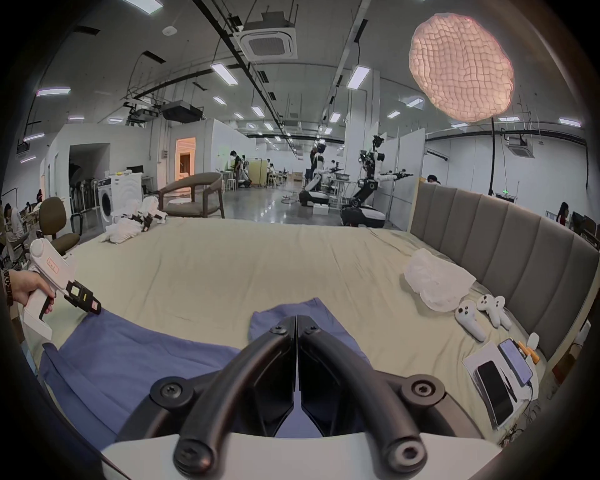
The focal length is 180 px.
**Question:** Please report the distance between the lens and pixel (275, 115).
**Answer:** around 6.78 meters

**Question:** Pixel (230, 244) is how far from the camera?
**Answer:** around 0.68 meters

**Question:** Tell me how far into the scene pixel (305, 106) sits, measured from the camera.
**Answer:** around 6.58 meters

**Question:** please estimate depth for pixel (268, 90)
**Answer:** around 5.73 meters

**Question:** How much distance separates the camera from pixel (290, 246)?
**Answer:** around 0.71 meters

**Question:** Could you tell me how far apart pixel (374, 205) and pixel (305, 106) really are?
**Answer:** around 5.99 meters

